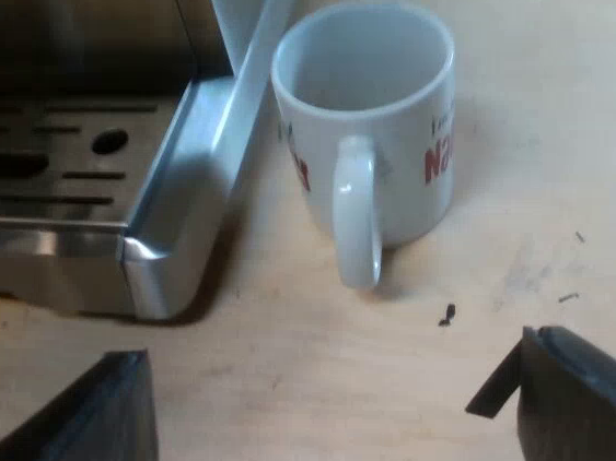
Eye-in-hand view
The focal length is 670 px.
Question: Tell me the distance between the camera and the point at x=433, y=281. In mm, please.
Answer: About 325 mm.

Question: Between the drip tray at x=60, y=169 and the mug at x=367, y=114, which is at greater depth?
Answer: The drip tray.

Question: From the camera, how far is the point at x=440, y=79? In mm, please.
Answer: About 277 mm.

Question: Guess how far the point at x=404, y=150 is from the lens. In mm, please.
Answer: About 289 mm.

